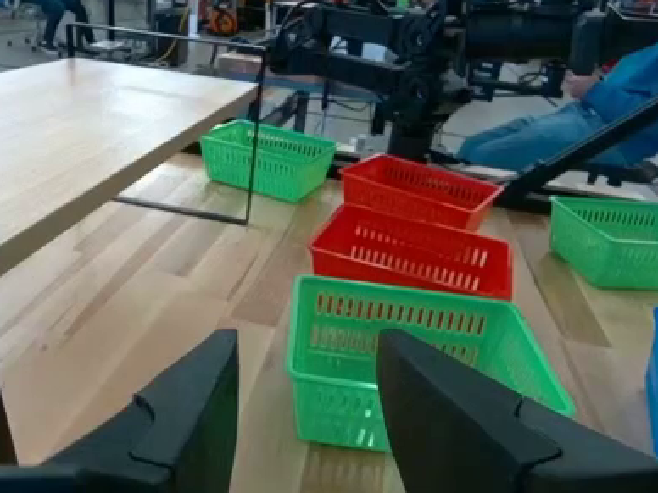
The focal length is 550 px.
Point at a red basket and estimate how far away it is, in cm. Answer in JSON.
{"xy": [373, 190], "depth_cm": 58.2}
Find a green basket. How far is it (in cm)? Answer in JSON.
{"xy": [638, 246], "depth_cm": 51.0}
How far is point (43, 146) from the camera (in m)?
0.299
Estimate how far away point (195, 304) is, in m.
0.442
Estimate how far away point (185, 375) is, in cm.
8.2
